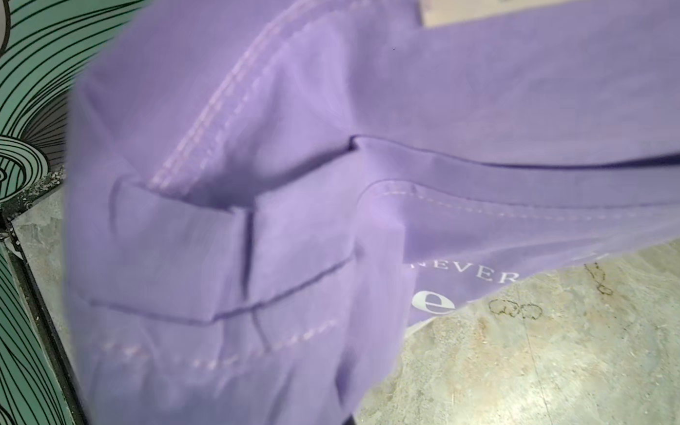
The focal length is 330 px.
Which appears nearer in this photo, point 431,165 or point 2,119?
point 431,165

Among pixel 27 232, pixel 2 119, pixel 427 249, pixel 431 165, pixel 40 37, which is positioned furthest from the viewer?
pixel 27 232

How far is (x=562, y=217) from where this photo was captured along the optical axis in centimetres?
10.5

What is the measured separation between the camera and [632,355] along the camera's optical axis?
1.310ft

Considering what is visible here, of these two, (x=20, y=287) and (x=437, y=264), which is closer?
(x=437, y=264)

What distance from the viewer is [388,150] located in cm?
8.4

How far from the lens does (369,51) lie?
6.6cm

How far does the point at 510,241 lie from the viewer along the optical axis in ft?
0.38

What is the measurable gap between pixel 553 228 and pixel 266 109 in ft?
0.31

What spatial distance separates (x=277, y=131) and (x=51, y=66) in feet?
1.33

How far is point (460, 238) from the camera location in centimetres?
11.7

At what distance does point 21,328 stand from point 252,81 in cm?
55.8

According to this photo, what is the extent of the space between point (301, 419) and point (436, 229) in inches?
2.75

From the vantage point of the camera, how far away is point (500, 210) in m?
0.10

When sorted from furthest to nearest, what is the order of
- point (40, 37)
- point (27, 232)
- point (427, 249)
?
point (27, 232) → point (40, 37) → point (427, 249)

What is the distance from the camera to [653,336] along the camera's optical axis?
15.91 inches

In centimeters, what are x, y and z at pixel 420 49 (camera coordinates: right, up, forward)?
(1.5, 3.0, 6.6)

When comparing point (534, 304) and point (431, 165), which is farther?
point (534, 304)

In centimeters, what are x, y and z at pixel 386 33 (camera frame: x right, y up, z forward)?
(0.9, 3.2, 6.4)

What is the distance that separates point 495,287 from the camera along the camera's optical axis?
0.15m

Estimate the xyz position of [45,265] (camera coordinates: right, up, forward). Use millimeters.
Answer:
(-389, -65, 392)

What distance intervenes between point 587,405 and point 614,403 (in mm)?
30

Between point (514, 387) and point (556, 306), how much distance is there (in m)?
0.10
